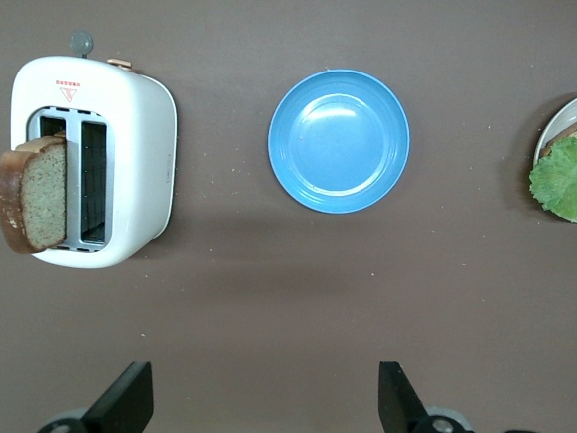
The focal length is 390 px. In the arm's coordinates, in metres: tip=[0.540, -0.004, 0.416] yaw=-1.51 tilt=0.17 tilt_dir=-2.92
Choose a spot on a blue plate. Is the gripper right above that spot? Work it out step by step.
Blue plate: pixel (340, 128)
Where the gripper would land: (276, 195)
Offset right in the picture ≈ 0.095 m
Offset up in the picture ≈ 0.094 m
Picture right, in the arm's axes = (cos(yaw), sin(yaw)) = (cos(-1.51), sin(-1.51)) = (0.061, -0.998)
Picture up, in the arm's axes = (-sin(yaw), cos(yaw)) = (0.998, 0.061)
Move = offset right * picture right + offset up * picture up = 0.095 * (0.061, -0.998) + 0.094 * (0.998, 0.061) = (0.100, -0.089) m
Target = tip + move = (0.540, -0.004) + (0.100, -0.089) = (0.640, -0.093) m
Distance to move = sqrt(0.100^2 + (-0.089)^2) = 0.134 m
Lined up (within 0.02 m)? 0.134 >= 0.02, so no
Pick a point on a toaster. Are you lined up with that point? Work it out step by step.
Toaster: pixel (114, 113)
Where the gripper would land: (276, 195)
Offset right in the picture ≈ -0.157 m
Offset up in the picture ≈ 0.117 m
Picture right, in the arm's axes = (cos(yaw), sin(yaw)) = (cos(-1.51), sin(-1.51)) = (0.061, -0.998)
Picture up, in the arm's axes = (-sin(yaw), cos(yaw)) = (0.998, 0.061)
Move = offset right * picture right + offset up * picture up = -0.157 * (0.061, -0.998) + 0.117 * (0.998, 0.061) = (0.107, 0.164) m
Target = tip + move = (0.540, -0.004) + (0.107, 0.164) = (0.647, 0.160) m
Distance to move = sqrt(0.107^2 + 0.164^2) = 0.196 m
Lined up (within 0.02 m)? 0.196 >= 0.02, so no
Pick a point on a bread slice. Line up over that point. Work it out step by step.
Bread slice: pixel (31, 173)
Where the gripper would land: (276, 195)
Offset right in the picture ≈ -0.215 m
Offset up in the picture ≈ 0.065 m
Picture right, in the arm's axes = (cos(yaw), sin(yaw)) = (cos(-1.51), sin(-1.51)) = (0.061, -0.998)
Picture up, in the arm's axes = (-sin(yaw), cos(yaw)) = (0.998, 0.061)
Move = offset right * picture right + offset up * picture up = -0.215 * (0.061, -0.998) + 0.065 * (0.998, 0.061) = (0.052, 0.219) m
Target = tip + move = (0.540, -0.004) + (0.052, 0.219) = (0.592, 0.215) m
Distance to move = sqrt(0.052^2 + 0.219^2) = 0.225 m
Lined up before the move (within 0.02 m)? 0.225 >= 0.02, so no
